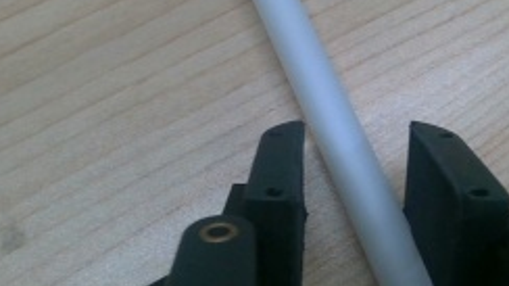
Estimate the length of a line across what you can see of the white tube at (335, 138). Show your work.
Actual span: about 1.2 cm
Endpoints: (318, 146), (362, 127)
Span in the image = sqrt((362 - 318)^2 + (146 - 127)^2) = 48 px
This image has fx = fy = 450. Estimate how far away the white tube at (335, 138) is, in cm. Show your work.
Distance = focal length * actual span / span in the image = 450 * 1.2 / 48 = 11.2 cm
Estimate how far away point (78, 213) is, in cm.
11.2
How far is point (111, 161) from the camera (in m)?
0.116
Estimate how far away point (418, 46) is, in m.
0.129
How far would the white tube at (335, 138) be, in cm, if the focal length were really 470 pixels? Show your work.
Distance = focal length * actual span / span in the image = 470 * 1.2 / 48 = 11.8 cm
